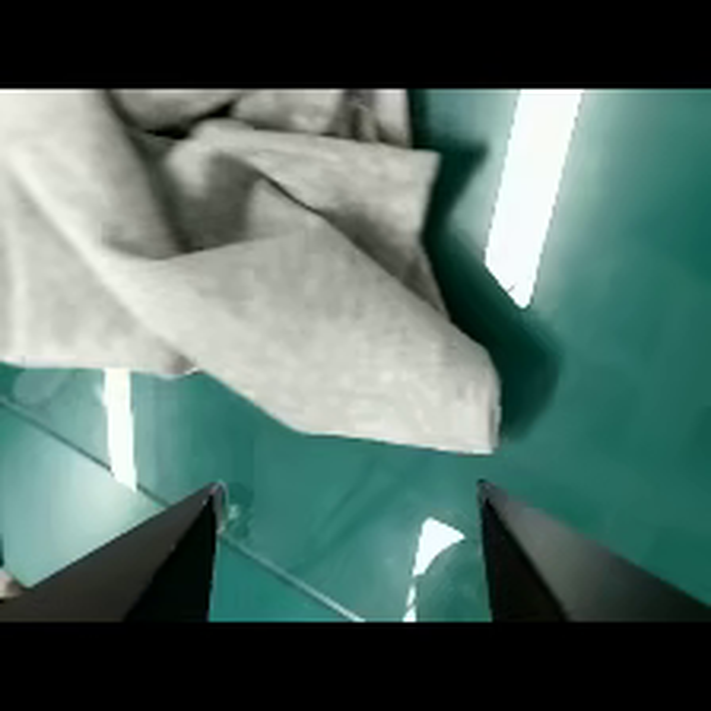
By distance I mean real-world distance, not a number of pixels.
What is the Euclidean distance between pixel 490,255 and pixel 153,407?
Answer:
8.3 inches
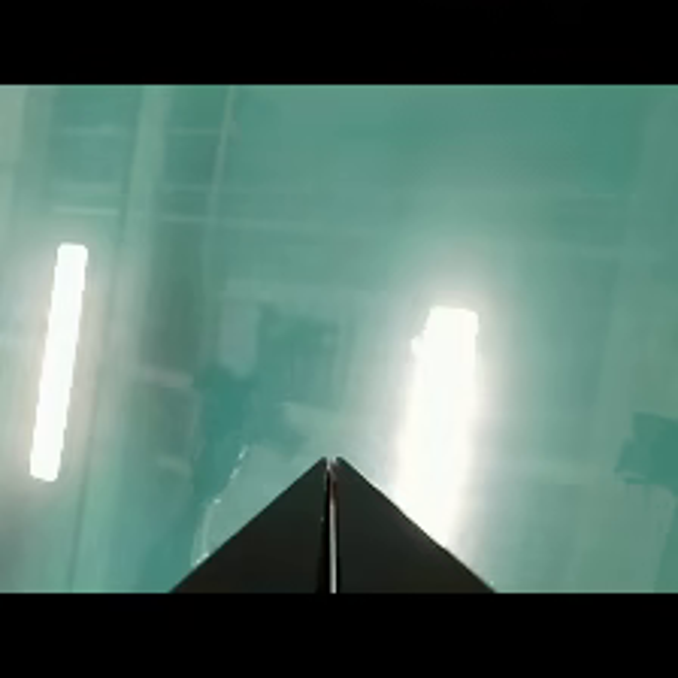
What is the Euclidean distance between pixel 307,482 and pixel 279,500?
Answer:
0.5 inches
